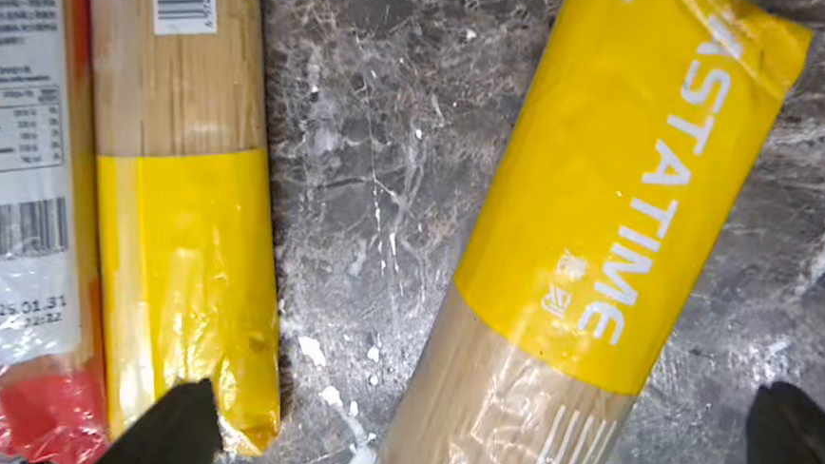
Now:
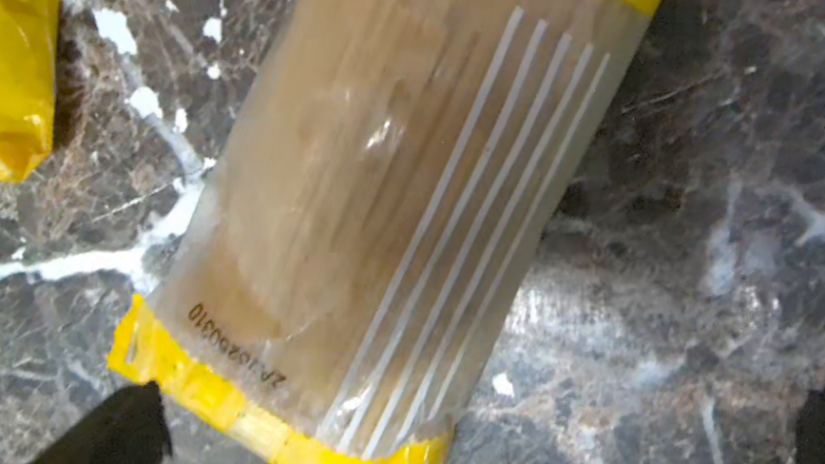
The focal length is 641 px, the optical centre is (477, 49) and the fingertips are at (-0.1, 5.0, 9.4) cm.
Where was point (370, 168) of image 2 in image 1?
out of view
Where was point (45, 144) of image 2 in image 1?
[275, 427]
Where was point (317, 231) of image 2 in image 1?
out of view
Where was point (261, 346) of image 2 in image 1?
out of view
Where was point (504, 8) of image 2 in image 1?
[554, 405]
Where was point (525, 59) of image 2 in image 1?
[567, 431]
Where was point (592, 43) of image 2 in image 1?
[606, 418]
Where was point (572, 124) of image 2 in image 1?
[595, 460]
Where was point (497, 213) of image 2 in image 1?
out of view
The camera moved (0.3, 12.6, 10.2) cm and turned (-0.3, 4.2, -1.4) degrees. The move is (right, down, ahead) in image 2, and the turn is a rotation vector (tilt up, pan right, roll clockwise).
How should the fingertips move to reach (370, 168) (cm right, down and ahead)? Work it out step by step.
In image 1: out of view, so can't triangulate
Depth ≈ 13.4 cm
Right of the camera ≈ -2.2 cm
Down from the camera ≈ 2.3 cm
From the fingertips = (right, down, depth) - fingertips = (-2.2, 2.3, 13.4) - (-0.1, 5.0, 9.4) = (-2.1, -2.7, 4.0) cm
Would the fingertips close on that exact spot? no
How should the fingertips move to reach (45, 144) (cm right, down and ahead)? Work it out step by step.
In image 1: (275, 427)
Lens distortion: small, but non-square pixels can throw off triangulation
Depth ≈ 16.7 cm
Right of the camera ≈ -11.3 cm
Down from the camera ≈ 2.3 cm
From the fingertips = (right, down, depth) - fingertips = (-11.3, 2.3, 16.7) - (-0.1, 5.0, 9.4) = (-11.2, -2.7, 7.3) cm
Would the fingertips close on that exact spot? no
